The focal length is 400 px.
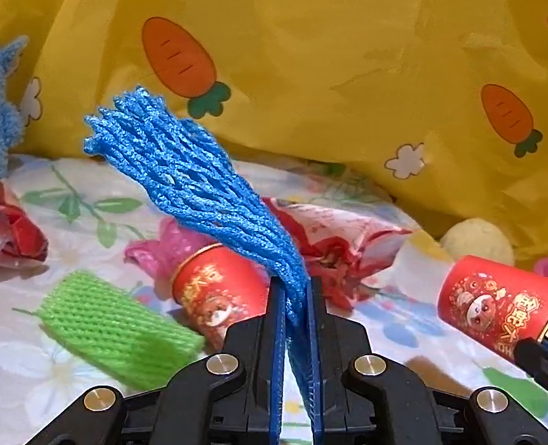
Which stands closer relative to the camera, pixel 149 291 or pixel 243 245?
pixel 243 245

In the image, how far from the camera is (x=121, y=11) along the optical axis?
374mm

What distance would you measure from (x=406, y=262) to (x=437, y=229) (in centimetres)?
22.4

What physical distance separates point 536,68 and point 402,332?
1.716 feet

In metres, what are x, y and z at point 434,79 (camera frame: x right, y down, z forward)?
(0.226, -0.200, 0.498)

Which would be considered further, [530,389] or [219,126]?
[219,126]

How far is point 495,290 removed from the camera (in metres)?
0.213

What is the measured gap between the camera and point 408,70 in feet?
1.460

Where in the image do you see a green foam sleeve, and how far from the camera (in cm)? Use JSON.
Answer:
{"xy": [106, 331], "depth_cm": 24.1}

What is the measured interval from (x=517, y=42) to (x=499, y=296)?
0.536 m

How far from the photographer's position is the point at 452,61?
1.760ft

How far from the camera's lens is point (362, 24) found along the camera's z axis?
1.378ft

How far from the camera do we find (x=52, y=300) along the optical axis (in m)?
0.251

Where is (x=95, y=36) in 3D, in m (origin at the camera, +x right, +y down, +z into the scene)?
(-0.199, -0.199, 0.365)

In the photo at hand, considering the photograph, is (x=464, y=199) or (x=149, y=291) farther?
(x=464, y=199)

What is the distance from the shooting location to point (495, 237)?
1.823ft

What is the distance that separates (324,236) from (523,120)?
0.500 m

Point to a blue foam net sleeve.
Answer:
(198, 175)

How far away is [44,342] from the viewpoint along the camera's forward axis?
0.787 feet
